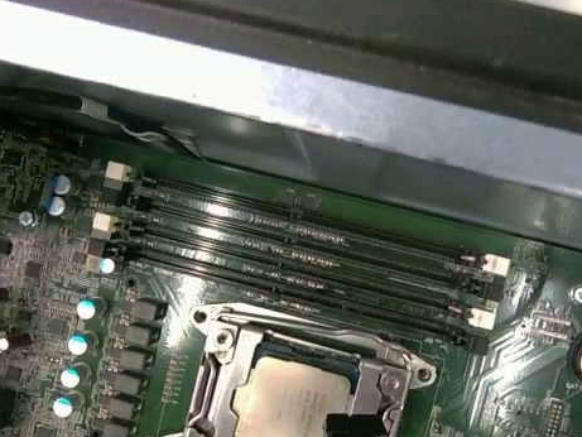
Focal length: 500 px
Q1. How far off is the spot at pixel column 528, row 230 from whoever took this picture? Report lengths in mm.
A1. 178

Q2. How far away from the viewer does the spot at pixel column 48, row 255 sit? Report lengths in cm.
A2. 21.8

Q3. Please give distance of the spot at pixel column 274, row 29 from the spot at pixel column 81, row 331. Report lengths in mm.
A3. 193

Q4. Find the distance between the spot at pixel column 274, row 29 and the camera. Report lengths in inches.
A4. 2.2

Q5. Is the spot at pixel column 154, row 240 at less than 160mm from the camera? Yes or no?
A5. No

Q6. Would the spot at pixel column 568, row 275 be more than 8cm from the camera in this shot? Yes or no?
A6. Yes

